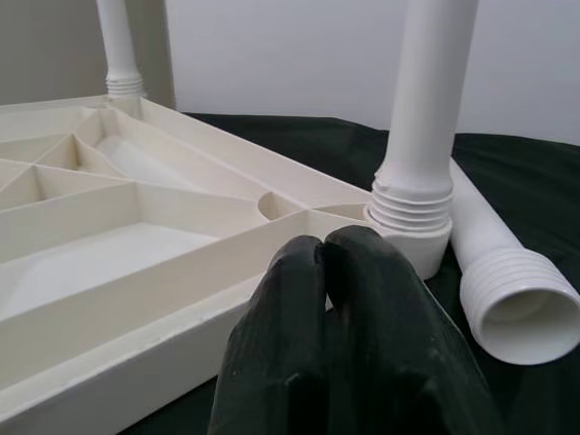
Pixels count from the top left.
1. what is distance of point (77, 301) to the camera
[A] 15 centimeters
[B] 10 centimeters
[A] 15 centimeters
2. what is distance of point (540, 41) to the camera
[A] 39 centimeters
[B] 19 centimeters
[A] 39 centimeters
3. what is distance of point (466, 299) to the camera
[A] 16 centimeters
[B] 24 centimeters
[A] 16 centimeters
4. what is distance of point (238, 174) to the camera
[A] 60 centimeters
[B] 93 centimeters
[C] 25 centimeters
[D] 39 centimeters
[C] 25 centimeters
